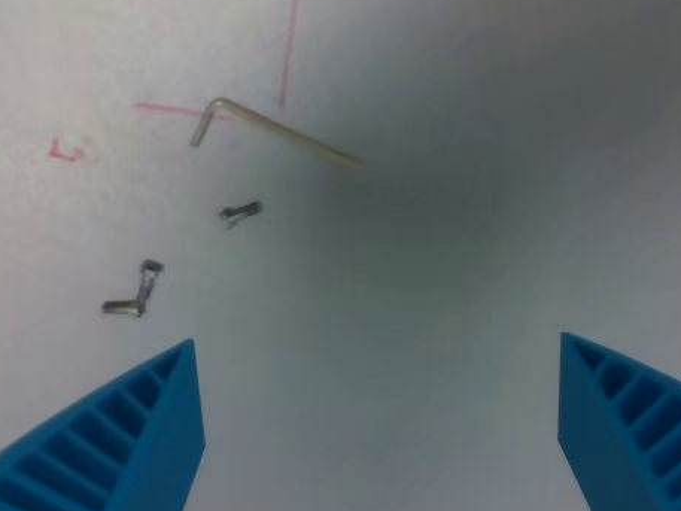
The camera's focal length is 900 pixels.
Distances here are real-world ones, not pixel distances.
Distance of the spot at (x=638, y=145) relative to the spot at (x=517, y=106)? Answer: Approx. 4.6 cm.
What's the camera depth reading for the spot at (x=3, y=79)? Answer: Approx. 31.9 cm.
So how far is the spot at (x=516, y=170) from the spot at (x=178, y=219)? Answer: Approx. 12.4 cm.
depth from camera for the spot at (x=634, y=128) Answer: Approx. 32.2 cm.
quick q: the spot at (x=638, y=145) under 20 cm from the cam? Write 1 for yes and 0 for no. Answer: 0
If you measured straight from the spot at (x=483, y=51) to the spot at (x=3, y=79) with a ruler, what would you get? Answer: Approx. 16.4 cm.
